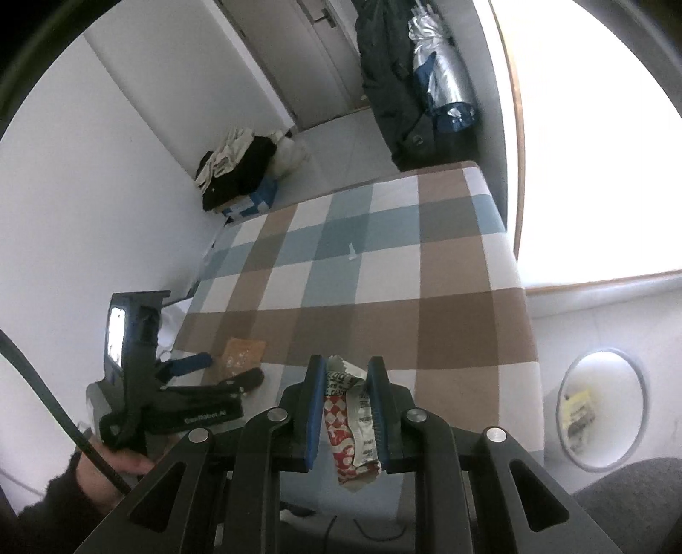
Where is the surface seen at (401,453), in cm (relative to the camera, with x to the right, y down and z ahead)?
(1.5, 4.4, 6.3)

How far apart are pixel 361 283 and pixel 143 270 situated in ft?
3.734

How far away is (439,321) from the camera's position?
0.200m

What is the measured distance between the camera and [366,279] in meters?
0.257

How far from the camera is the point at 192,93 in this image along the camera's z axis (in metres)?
1.083

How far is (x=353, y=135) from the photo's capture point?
63.52 inches

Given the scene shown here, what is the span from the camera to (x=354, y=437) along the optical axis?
0.343ft

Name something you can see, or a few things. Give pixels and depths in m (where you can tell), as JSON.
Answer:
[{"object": "round white bin", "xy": [601, 408]}, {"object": "crumpled red-and-white snack wrapper", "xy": [349, 430], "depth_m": 0.106}, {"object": "packet", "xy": [241, 354], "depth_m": 0.268}]

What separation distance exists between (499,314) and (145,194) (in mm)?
1382

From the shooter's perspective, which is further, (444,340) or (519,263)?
(519,263)

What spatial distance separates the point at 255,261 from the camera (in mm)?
355

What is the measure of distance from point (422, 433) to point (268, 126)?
97.26 inches

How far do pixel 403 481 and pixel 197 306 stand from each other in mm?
363

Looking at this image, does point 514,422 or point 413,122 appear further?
point 413,122

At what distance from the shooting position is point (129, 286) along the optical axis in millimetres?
841

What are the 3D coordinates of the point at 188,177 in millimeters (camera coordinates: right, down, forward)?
(-863, -634, 1130)

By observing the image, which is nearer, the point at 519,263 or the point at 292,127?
the point at 519,263

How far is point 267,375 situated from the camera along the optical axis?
241mm
